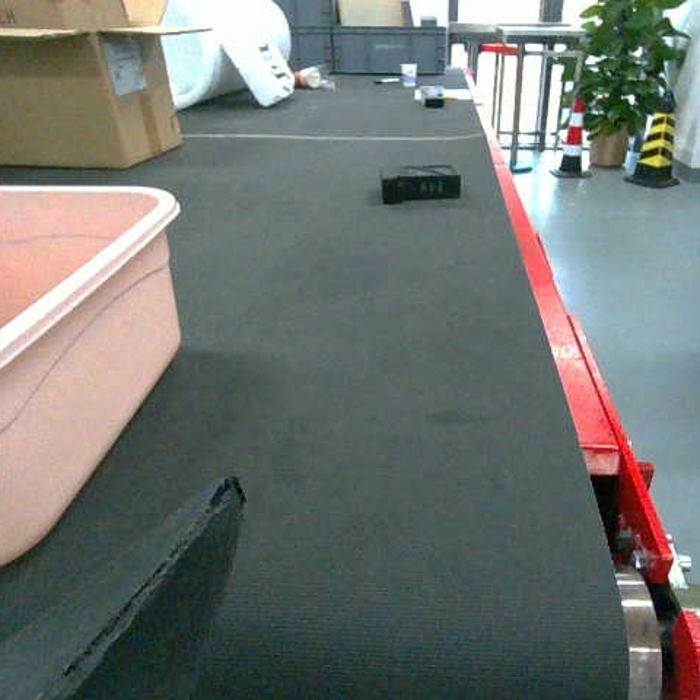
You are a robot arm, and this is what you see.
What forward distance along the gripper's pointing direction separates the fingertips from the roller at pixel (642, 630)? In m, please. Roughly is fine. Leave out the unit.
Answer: 0.14
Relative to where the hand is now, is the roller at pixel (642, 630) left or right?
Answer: right
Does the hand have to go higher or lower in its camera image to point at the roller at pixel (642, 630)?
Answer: down
